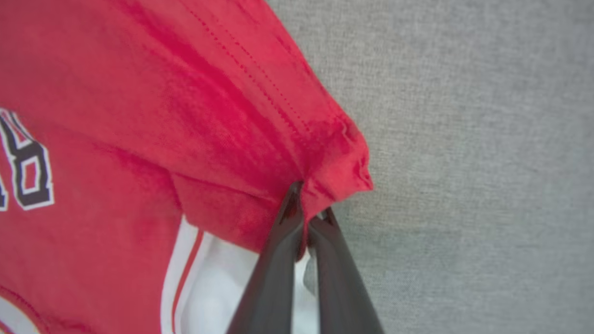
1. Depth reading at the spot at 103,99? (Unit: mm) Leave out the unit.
100
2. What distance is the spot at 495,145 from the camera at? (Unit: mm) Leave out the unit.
104
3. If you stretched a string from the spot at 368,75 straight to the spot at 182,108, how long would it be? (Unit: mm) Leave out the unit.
79
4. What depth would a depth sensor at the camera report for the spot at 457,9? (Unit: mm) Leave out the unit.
91
